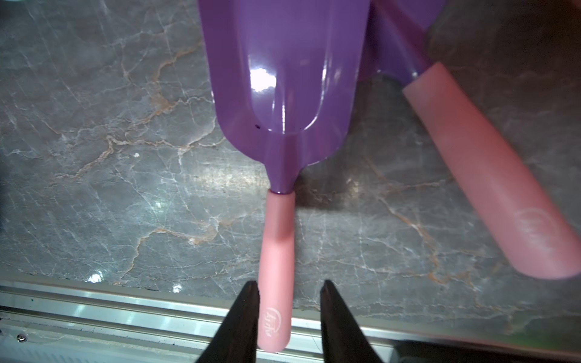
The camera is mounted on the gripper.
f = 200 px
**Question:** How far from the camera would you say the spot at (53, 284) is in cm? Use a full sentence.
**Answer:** The depth of the spot at (53, 284) is 19.6 centimetres.

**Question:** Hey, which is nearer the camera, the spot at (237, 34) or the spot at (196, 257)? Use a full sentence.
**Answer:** Of the spot at (237, 34) and the spot at (196, 257), the one in front from the camera's view is the spot at (237, 34).

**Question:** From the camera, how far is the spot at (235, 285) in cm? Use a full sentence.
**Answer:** The spot at (235, 285) is at a depth of 16.8 centimetres.

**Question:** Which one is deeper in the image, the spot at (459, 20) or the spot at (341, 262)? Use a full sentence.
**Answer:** As for the spot at (341, 262) and the spot at (459, 20), the farther away is the spot at (341, 262).

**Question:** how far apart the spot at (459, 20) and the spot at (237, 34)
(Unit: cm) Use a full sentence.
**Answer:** As the crow flies, the spot at (459, 20) to the spot at (237, 34) is 10.2 centimetres.

